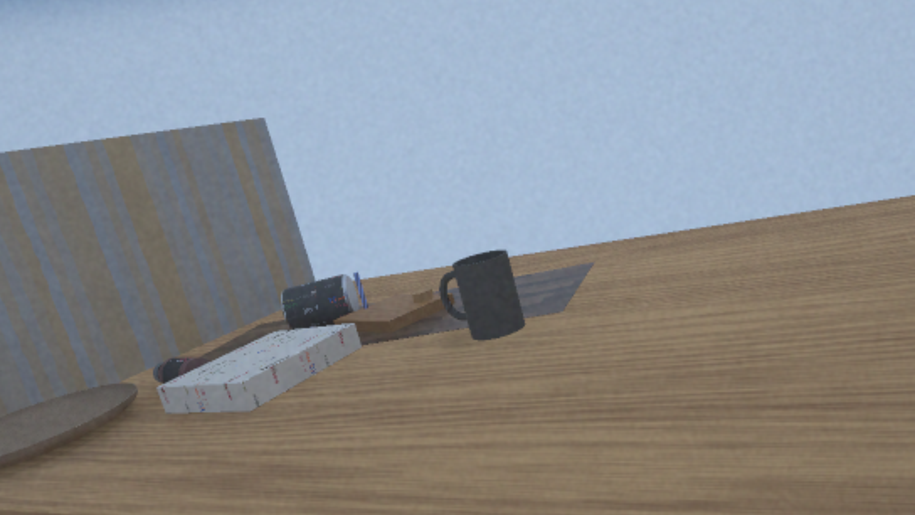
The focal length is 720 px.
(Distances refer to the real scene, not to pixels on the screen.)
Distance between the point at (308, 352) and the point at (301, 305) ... 0.279 metres
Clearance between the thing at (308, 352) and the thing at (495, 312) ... 0.140 metres
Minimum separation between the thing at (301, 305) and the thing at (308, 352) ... 0.108 metres
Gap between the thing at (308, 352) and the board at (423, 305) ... 0.058 metres
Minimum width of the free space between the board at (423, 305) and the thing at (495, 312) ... 0.137 metres
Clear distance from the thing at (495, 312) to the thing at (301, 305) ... 0.299 metres
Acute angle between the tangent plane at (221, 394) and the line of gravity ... 0 deg
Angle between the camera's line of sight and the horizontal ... 9 deg
